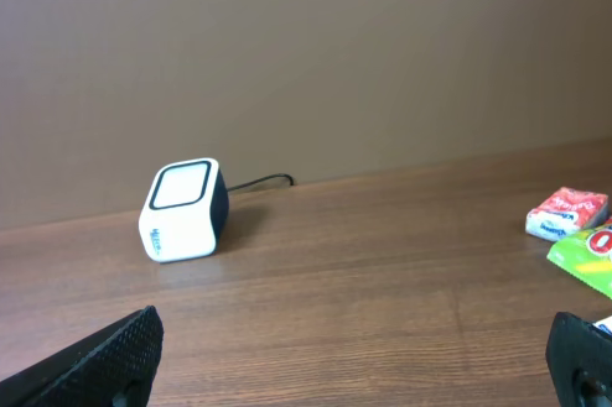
How far left or right of the fingertips is the small red-and-white packet?
right by 22.4 centimeters
Forward distance along the approach axis, fingertips to the small red-and-white packet?
29.3 centimeters
